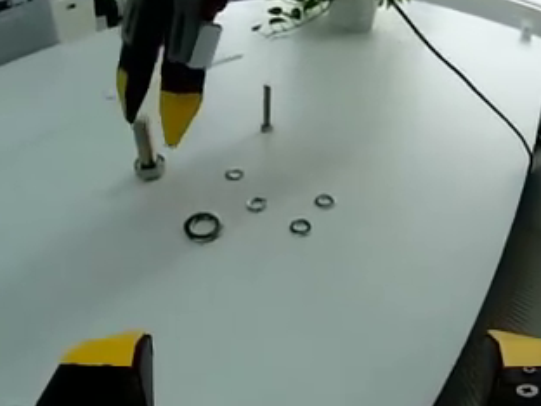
What's the z-distance of the large bolt at 149,160 from the camera? I need it in cm.
It's 35.4 centimeters away.

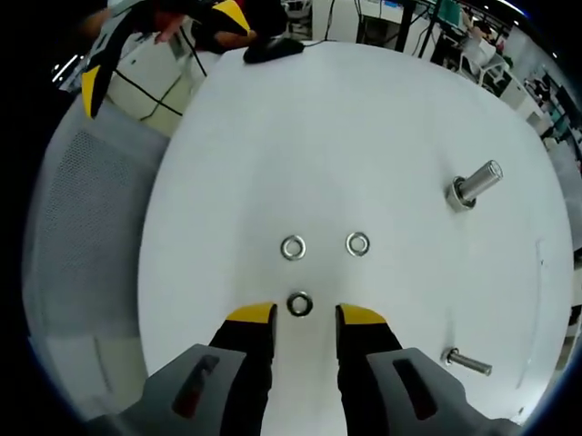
What's the z-distance of the tabletop at 272,136 from the camera? I need it in cm.
It's 17.7 centimeters away.

